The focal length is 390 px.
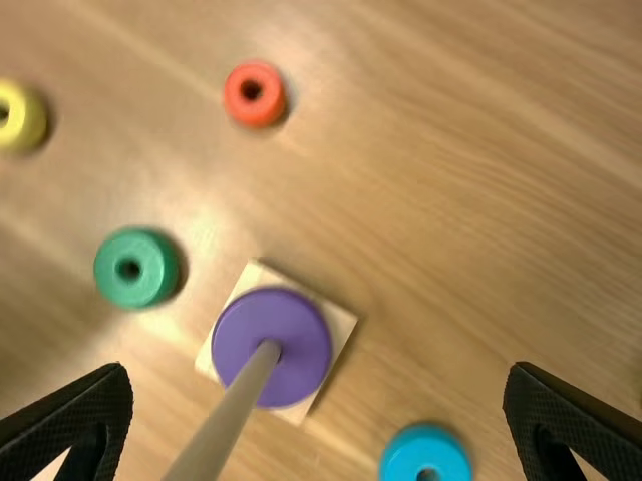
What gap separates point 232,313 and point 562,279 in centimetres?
22.8

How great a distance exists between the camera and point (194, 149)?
0.930 feet

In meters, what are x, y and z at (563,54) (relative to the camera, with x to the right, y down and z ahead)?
(0.174, -0.132, 0.269)

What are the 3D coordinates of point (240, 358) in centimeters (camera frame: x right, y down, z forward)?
(-4.6, 7.2, 24.2)

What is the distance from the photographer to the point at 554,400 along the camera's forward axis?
74 mm

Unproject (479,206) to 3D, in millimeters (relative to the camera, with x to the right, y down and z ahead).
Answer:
(116, -25, 273)

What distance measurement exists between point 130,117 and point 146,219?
0.077m

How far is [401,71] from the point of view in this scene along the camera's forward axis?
275 millimetres

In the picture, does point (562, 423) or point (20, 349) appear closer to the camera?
point (562, 423)

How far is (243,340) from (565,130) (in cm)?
26.2

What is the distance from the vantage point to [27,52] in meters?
0.290

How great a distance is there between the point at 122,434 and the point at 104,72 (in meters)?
0.283

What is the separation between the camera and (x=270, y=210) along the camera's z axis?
281 mm

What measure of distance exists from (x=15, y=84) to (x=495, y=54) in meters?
0.353

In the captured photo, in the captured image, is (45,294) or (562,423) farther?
(45,294)

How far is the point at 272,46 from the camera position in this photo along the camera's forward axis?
0.280 m

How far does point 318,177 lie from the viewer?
0.279 metres

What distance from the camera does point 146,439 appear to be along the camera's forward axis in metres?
0.285

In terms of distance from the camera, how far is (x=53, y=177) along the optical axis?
0.289 meters

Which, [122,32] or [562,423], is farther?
[122,32]

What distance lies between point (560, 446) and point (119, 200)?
29.4cm
